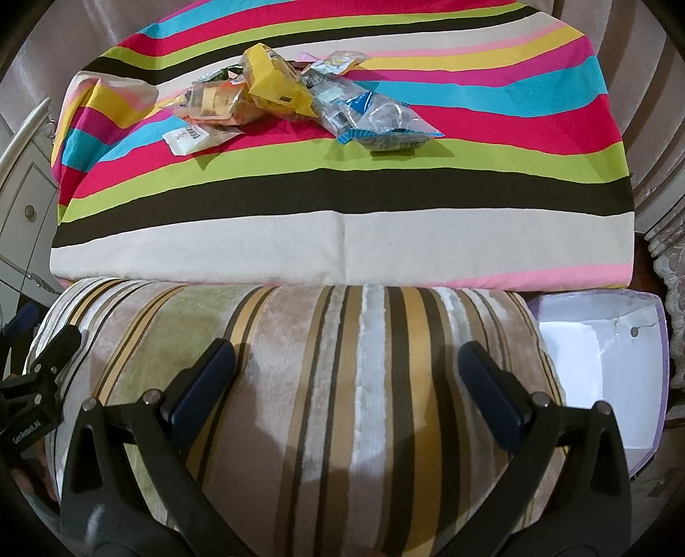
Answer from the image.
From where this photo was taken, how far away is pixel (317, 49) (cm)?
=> roughly 33.2 cm
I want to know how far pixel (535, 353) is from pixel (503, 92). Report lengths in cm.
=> roughly 34.8 cm
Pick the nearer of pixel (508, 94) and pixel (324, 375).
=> pixel (324, 375)
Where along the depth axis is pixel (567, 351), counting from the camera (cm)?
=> roughly 20.7 cm
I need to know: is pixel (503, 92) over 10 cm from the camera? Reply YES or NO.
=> YES
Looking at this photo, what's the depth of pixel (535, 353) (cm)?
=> roughly 11.3 cm
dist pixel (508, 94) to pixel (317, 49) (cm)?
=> roughly 31.4 cm
